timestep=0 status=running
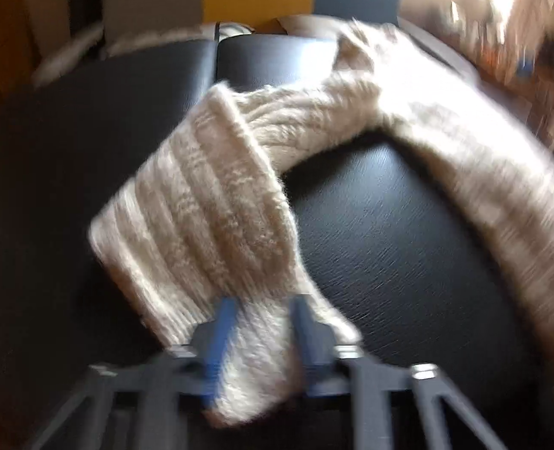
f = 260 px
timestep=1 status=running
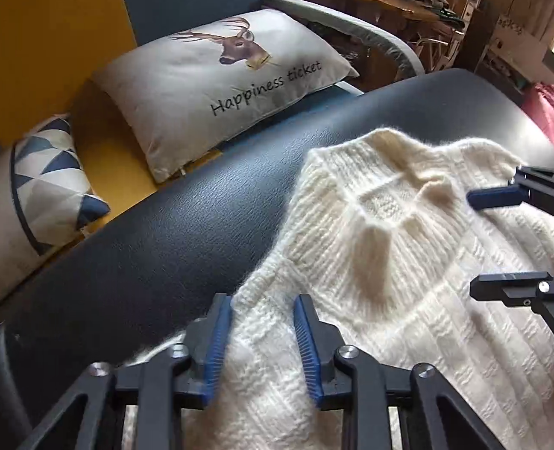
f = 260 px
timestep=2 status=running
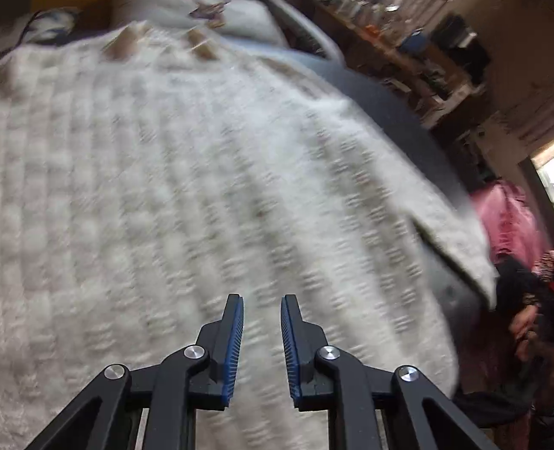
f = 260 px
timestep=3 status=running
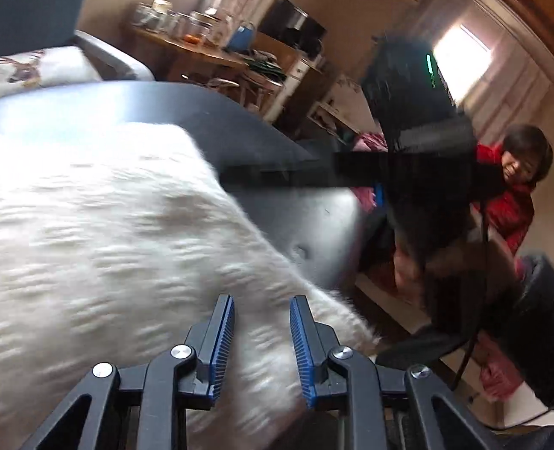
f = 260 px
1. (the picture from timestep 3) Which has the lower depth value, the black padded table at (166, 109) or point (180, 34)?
black padded table at (166, 109)
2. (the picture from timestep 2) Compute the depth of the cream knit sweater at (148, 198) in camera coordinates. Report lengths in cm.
15.8
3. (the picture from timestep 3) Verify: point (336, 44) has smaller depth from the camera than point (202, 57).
no
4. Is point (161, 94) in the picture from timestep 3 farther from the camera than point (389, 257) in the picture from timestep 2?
yes
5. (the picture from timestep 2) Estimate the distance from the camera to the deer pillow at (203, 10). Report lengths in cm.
49.9
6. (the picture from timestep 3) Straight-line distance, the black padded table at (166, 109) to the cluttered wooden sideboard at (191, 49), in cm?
76.0
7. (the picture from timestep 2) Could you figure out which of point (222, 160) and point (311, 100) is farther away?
point (311, 100)
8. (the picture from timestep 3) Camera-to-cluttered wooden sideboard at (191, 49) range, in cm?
86.7
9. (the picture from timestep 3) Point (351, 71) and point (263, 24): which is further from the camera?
point (351, 71)
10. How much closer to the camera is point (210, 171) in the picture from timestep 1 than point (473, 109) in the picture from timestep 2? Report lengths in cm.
171.4
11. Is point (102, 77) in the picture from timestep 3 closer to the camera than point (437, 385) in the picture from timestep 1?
no
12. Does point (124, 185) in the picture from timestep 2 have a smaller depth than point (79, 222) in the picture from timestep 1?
yes
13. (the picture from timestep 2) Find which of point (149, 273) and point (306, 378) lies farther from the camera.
point (149, 273)
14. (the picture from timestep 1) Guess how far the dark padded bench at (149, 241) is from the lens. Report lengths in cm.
15.2
